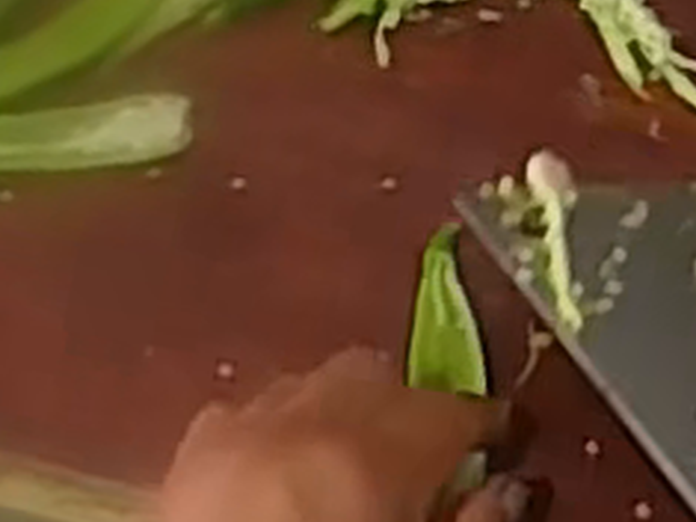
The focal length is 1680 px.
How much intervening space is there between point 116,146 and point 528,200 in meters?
0.14

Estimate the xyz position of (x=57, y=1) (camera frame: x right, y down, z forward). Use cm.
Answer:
(-9.6, -8.5, 55.5)

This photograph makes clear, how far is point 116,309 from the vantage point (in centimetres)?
50.1

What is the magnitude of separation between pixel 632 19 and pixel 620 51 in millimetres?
14

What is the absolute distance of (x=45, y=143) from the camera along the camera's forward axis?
52.5 centimetres

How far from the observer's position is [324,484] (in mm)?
379

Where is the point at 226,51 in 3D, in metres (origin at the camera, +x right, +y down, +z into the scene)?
(-0.040, -0.068, 0.547)

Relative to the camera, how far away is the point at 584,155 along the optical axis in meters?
0.52

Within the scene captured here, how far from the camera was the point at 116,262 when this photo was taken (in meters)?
0.51

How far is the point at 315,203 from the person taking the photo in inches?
20.38

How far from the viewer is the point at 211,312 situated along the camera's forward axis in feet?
1.64

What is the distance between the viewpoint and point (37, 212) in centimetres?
52.0

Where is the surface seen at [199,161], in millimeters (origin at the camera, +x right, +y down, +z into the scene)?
(-46, -31, 526)

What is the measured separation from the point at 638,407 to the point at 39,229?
0.667 ft

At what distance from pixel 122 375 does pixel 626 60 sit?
0.630 feet

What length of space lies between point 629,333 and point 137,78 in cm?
19.4

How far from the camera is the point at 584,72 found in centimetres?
54.3

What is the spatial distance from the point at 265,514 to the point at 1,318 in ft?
0.50
